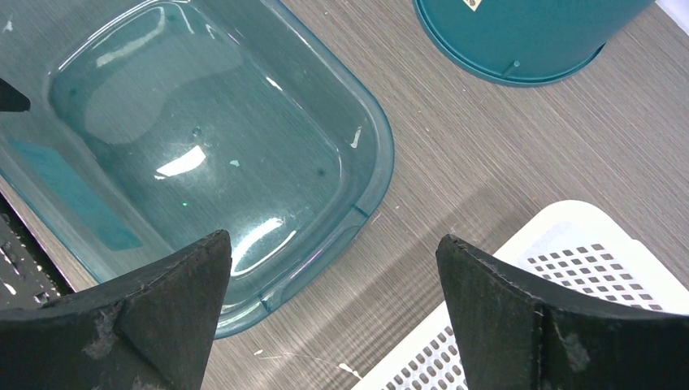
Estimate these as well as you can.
Prompt: left or right of the gripper, the container seen at (522, 42)?
Response: right

Prompt: Sideways, where's the label seen at (63, 180) compared to the fingertips in metres? Number only. Count right as positive.
Response: -0.234

Prompt: Which direction, left or right, aligns the end effector with the basin seen at (201, 127)?
Response: left

Prompt: From the fingertips, how far forward (along the gripper axis) is the container seen at (522, 42) in metres? Number only.
Response: 0.246

Prompt: what's the forward distance to the basin seen at (201, 127) from the fingertips along the tool axis
Report lengths in metres. Number only.
Response: 0.206

